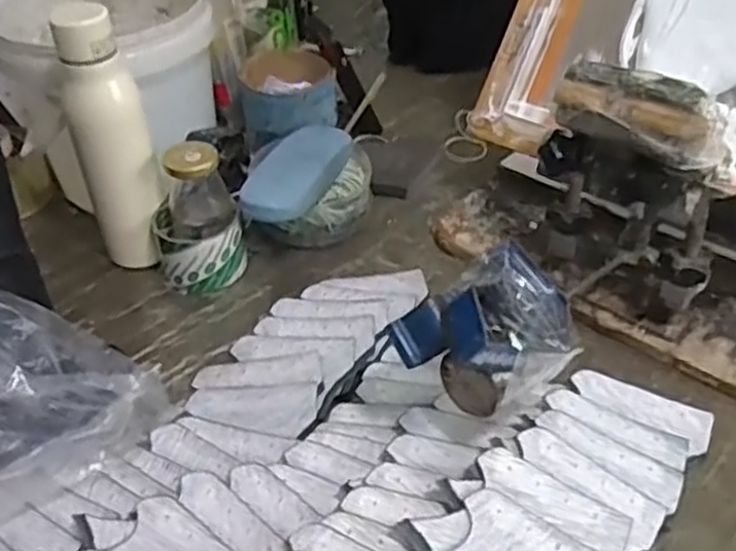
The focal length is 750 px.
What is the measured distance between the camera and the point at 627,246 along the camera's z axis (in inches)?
25.21

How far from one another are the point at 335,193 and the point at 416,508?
347mm

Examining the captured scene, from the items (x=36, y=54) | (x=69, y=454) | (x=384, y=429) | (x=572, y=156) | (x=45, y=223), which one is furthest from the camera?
(x=45, y=223)

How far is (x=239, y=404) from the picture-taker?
0.59 m

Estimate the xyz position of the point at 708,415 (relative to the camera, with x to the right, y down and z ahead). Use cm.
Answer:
(25.4, 10.5, 56.7)

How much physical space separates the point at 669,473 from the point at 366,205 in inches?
14.87

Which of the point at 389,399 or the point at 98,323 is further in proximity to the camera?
the point at 98,323

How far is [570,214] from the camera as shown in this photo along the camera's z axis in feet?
2.05

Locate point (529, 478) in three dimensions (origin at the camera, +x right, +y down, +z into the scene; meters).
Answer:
(0.106, 0.134, 0.498)

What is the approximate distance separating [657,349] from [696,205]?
120 millimetres

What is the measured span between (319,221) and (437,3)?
423 millimetres

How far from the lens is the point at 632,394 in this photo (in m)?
0.58

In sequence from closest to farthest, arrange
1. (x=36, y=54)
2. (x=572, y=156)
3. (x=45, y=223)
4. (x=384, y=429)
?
1. (x=384, y=429)
2. (x=572, y=156)
3. (x=36, y=54)
4. (x=45, y=223)

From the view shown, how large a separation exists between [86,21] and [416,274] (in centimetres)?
35.3

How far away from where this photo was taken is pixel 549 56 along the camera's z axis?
73.3 cm

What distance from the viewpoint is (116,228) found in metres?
0.69

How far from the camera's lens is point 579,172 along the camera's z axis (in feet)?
2.05

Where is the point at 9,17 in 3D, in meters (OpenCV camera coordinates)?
(-0.378, -0.272, 0.782)

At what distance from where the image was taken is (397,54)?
1.03 metres

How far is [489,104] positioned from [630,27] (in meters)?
0.14

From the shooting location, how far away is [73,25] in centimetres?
58.6

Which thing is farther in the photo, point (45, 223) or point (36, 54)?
point (45, 223)

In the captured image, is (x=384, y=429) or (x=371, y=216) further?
(x=371, y=216)
